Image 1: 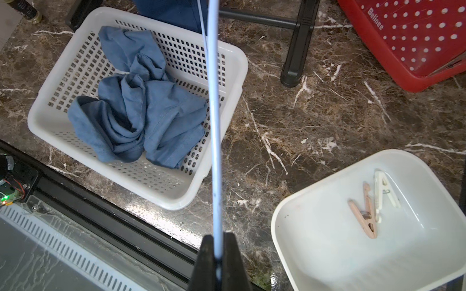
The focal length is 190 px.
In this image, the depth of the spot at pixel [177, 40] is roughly 344 mm.
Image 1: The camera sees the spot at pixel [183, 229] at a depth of 368 mm.
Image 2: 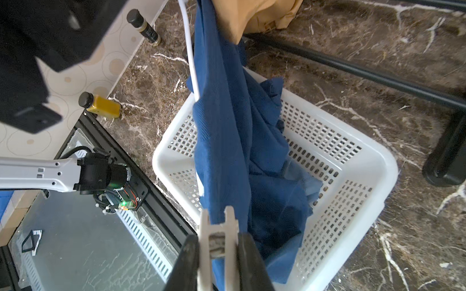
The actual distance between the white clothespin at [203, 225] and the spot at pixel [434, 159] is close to 416 mm.
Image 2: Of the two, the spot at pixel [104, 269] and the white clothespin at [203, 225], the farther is the spot at pixel [104, 269].
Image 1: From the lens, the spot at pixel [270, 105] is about 402 mm away.
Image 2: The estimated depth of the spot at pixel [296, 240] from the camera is 278 mm.
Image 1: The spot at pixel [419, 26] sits 308 mm from the camera.
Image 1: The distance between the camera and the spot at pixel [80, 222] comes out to 386 mm.
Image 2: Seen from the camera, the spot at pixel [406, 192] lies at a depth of 353 mm.
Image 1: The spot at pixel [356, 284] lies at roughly 322 mm from the camera.
